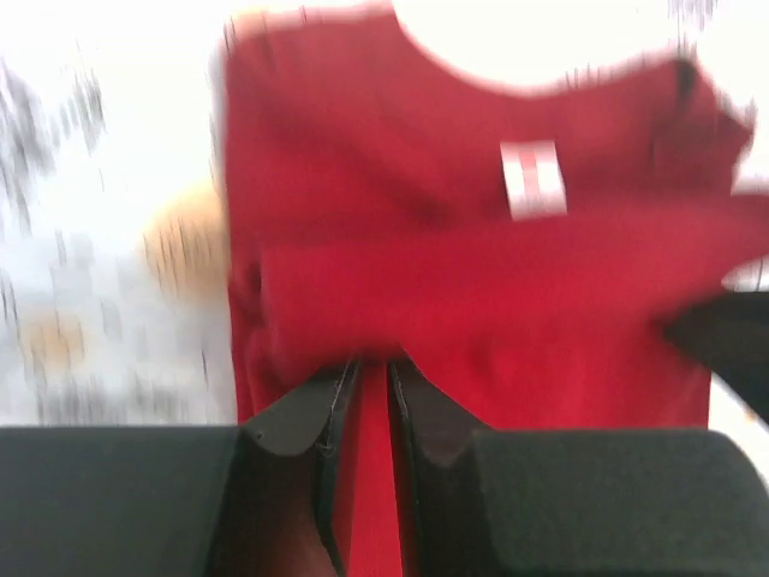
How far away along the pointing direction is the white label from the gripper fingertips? 6.5 cm.
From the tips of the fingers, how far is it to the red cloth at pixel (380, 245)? 3.5 cm.
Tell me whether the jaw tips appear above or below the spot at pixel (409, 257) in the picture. Below.
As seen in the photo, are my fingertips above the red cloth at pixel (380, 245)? No.
